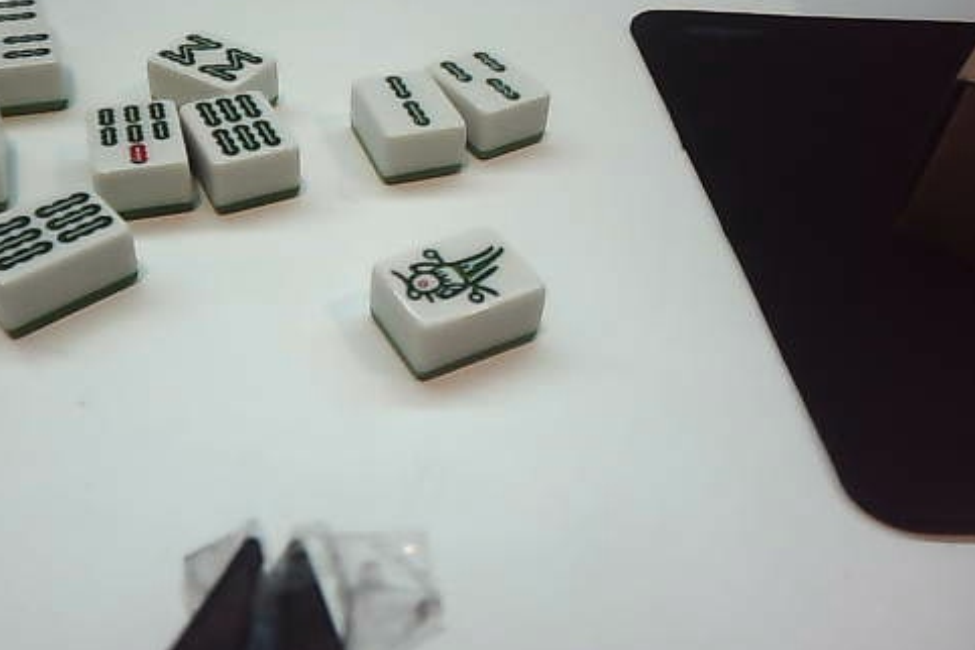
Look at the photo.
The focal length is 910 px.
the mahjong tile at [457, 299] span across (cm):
4.7
